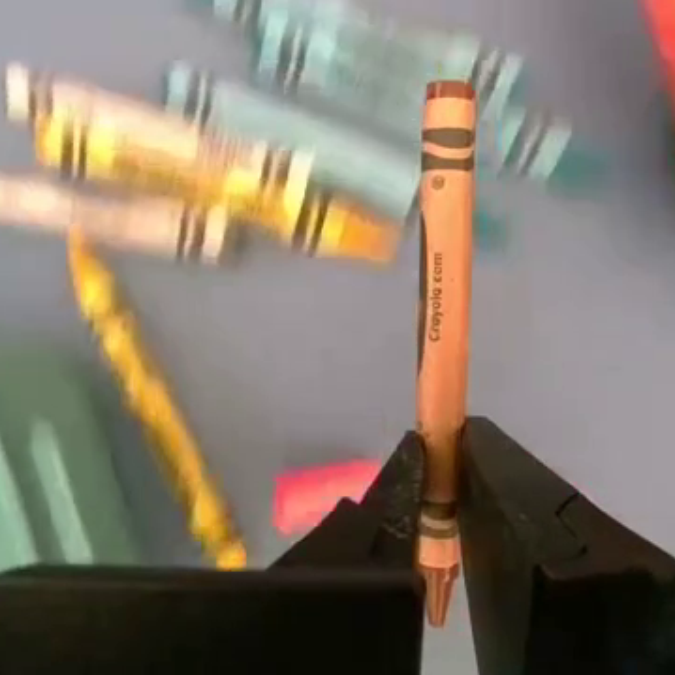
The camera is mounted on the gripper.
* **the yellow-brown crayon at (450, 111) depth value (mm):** 91
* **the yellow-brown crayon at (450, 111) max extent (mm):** 85
